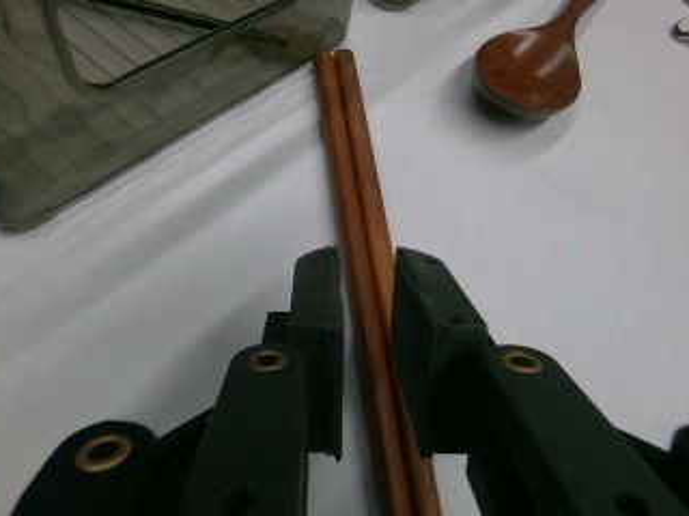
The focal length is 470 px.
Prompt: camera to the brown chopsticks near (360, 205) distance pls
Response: Roughly 14.6cm.

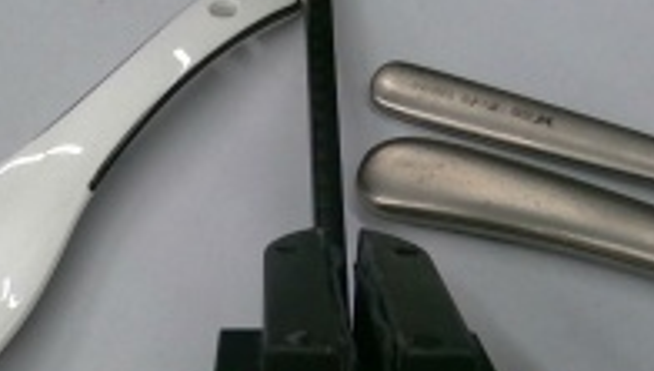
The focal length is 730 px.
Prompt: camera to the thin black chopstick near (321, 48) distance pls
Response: Roughly 16.0cm.

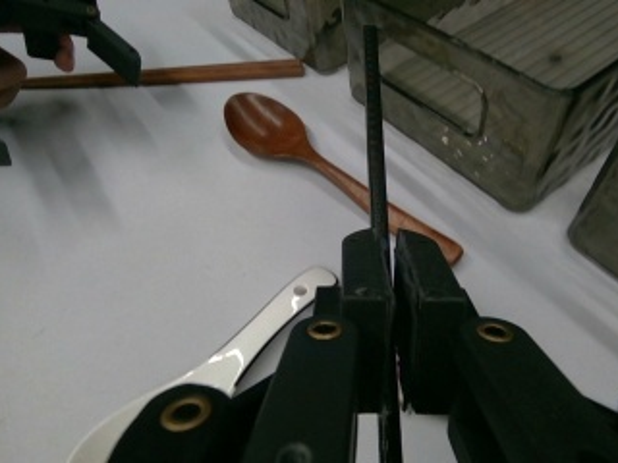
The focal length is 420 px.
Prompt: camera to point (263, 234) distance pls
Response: Roughly 23.5cm.

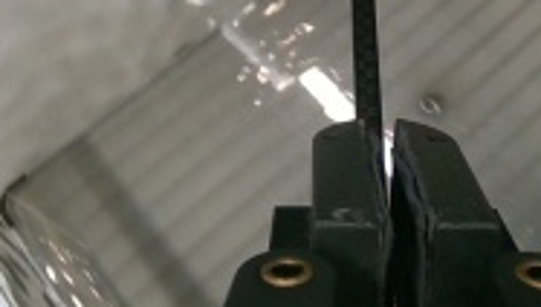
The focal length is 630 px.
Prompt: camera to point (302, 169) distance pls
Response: Roughly 20.0cm.

